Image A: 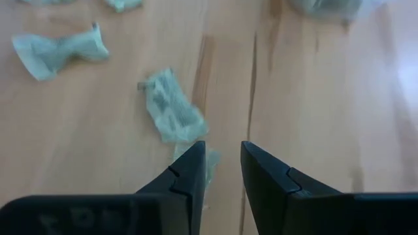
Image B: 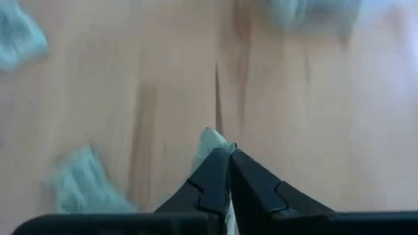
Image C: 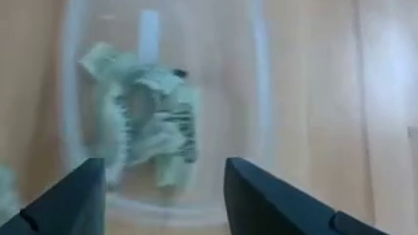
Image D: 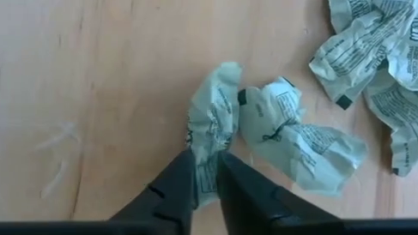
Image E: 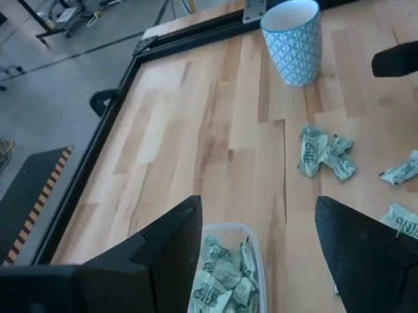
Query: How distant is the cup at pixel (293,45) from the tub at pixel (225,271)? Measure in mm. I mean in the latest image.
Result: 312 mm
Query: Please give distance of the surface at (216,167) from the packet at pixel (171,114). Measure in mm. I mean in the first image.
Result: 46 mm
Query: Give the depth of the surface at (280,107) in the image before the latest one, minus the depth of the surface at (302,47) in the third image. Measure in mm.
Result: -191 mm
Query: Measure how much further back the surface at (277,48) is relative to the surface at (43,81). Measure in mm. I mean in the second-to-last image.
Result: 25 mm
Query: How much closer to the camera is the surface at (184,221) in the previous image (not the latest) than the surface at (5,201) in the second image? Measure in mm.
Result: 47 mm
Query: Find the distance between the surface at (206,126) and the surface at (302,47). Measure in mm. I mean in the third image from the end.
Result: 97 mm
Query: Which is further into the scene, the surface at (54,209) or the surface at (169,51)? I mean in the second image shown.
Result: The surface at (169,51)
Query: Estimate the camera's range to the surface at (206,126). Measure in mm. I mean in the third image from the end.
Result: 245 mm
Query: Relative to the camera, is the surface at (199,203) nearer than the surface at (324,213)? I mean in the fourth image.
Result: No
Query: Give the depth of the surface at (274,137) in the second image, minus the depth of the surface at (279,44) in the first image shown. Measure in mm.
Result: -41 mm
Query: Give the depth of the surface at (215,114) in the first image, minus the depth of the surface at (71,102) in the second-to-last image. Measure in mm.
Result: 55 mm
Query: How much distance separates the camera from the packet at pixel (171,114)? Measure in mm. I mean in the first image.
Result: 139 mm
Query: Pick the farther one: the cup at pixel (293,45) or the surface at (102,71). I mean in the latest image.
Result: The surface at (102,71)
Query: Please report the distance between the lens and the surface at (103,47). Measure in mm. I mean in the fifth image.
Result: 3385 mm
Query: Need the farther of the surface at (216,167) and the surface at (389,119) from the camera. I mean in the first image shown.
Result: The surface at (389,119)
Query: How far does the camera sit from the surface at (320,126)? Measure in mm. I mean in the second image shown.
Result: 142 mm
